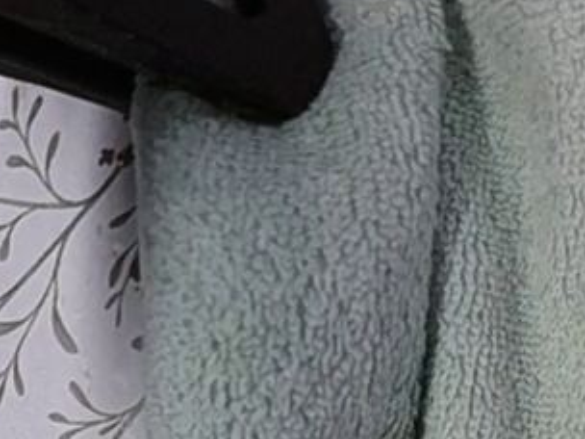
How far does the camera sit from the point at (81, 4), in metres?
0.072 m
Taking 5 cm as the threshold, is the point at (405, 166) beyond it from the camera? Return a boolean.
true
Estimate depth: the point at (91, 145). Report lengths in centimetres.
13.2 cm
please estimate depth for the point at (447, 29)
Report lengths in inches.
4.0 in
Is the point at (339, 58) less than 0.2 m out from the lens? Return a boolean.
true
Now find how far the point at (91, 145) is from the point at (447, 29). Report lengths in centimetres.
7.5 cm
